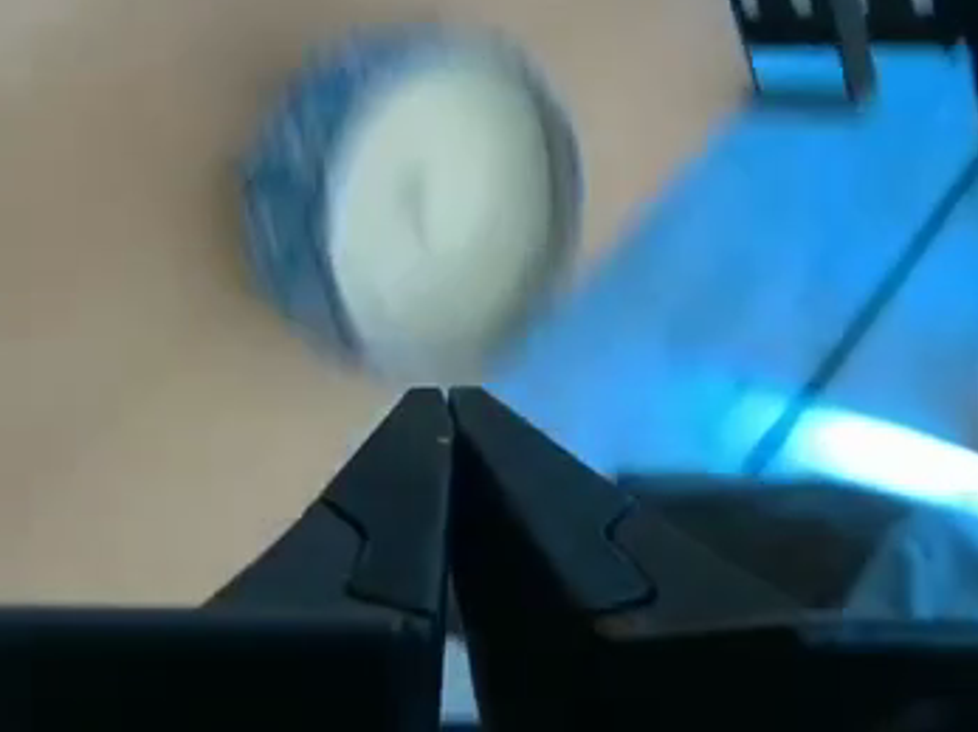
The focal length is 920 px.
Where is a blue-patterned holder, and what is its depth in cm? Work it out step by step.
Location: (286, 226)
Edges: (325, 344), (509, 44)
Span in pixels = sqrt((509 - 325)^2 + (344 - 44)^2) = 352 px
Physical span ≈ 6.5 cm
Distance = focal length * physical span / span in pixels = 920 * 6.5 / 352 = 17.0 cm
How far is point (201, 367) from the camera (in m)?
0.17
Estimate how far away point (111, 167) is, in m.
0.16
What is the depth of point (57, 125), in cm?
15.0
